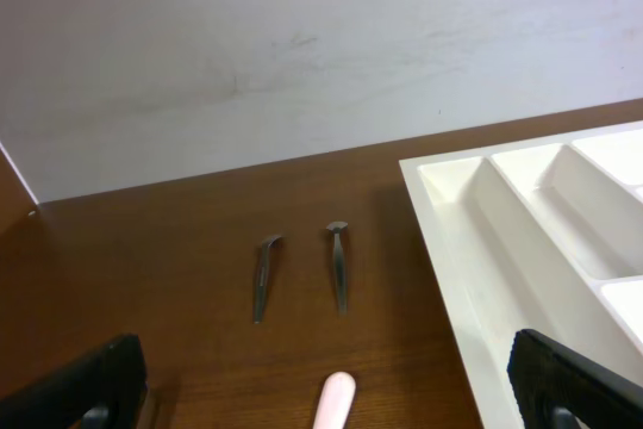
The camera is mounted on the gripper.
Prompt: Look at the grey utensil at <335, 227>. Is the pink-handled utensil at <337, 393> closer to the camera than that, or farther?
A) closer
B) farther
Response: A

Prompt: With respect to the picture, does the pink-handled utensil at <337, 393> head down or up to reach the grey utensil at <335, 227>?
A) down
B) up
Response: B

